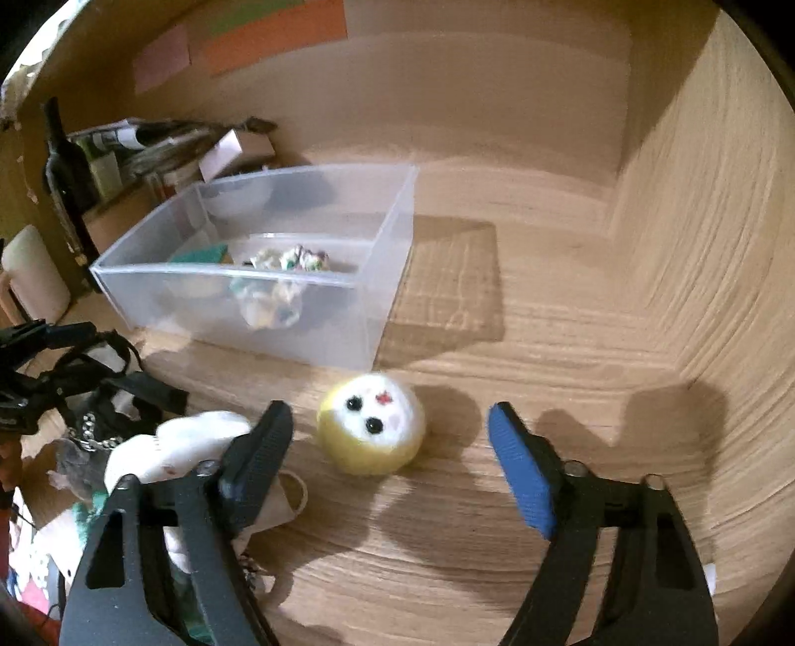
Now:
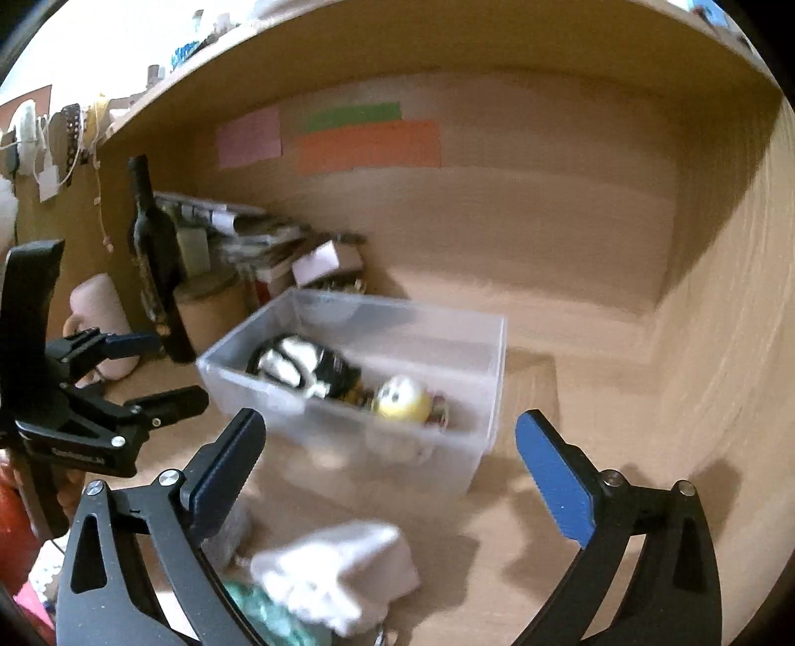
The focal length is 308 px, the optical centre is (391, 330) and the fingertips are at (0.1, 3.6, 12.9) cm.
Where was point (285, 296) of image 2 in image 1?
[189, 192]
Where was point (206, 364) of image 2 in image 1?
[101, 266]
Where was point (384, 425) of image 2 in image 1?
[241, 273]
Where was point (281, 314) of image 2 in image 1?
[189, 212]
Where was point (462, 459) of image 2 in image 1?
[343, 313]
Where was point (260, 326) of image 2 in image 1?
[162, 222]
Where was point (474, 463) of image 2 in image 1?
[359, 318]
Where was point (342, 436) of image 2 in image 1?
[217, 305]
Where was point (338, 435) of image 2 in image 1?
[214, 306]
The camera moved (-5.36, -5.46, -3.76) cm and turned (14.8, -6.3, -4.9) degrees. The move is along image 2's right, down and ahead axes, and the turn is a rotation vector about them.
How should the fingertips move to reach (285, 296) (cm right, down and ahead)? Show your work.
Match in image 1: (189, 192)
Lens distortion: too large to triangulate
Depth ≈ 34.7 cm
Right of the camera ≈ -12.5 cm
Down from the camera ≈ -4.0 cm
Offset = (right, down, depth) − fingertips = (-12.5, -4.0, 34.7) − (0.1, 3.6, 12.9) = (-12.6, -7.6, 21.8) cm
Between the fingers? no
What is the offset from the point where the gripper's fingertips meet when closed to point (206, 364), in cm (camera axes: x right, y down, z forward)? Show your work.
Match in image 1: (101, 266)
Lens distortion: too large to triangulate
Depth ≈ 23.7 cm
Right of the camera ≈ -16.4 cm
Down from the camera ≈ 3.1 cm
Offset = (right, down, depth) − fingertips = (-16.4, 3.1, 23.7) − (0.1, 3.6, 12.9) = (-16.5, -0.5, 10.8) cm
Between the fingers? no
